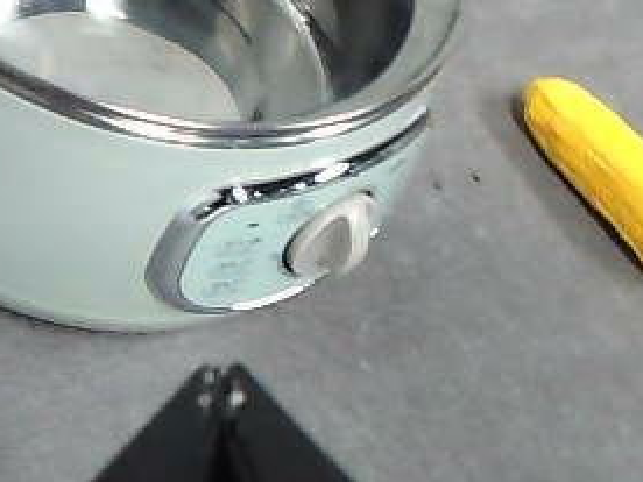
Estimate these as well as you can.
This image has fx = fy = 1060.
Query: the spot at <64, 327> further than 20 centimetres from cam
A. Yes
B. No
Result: A
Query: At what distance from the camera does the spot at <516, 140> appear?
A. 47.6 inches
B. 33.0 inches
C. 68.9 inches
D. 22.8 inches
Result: D
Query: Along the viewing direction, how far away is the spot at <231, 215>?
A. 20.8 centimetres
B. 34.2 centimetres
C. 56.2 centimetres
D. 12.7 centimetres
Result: B
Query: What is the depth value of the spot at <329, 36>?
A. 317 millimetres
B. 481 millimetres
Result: B
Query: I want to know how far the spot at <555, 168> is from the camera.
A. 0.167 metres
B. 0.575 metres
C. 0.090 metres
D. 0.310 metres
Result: B
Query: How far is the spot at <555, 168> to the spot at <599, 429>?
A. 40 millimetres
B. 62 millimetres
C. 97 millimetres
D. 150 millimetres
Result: D
